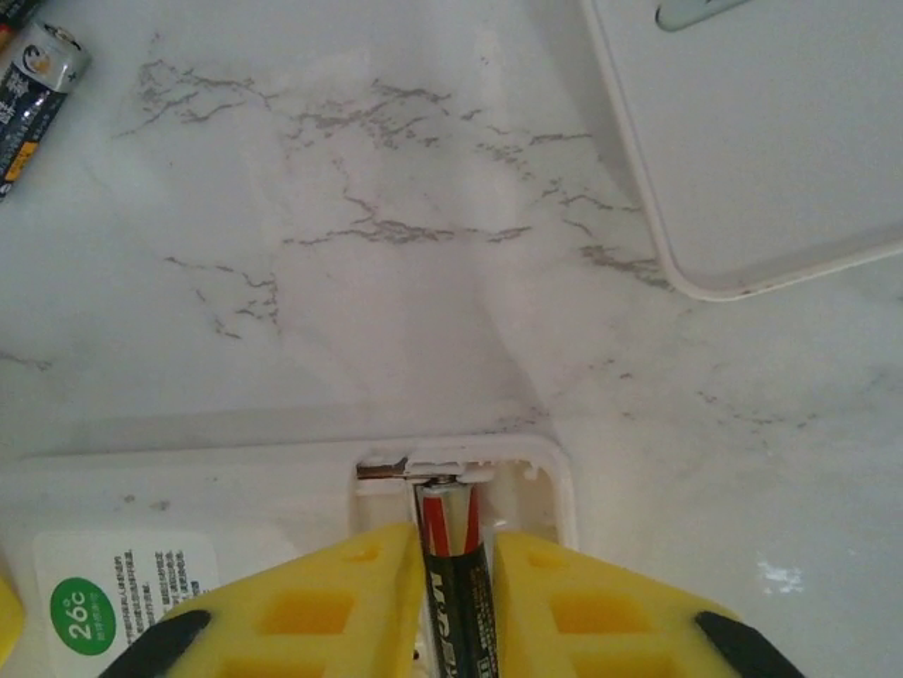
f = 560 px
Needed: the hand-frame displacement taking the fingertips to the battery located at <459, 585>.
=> right by 0.001 metres, down by 0.001 metres, back by 0.005 metres
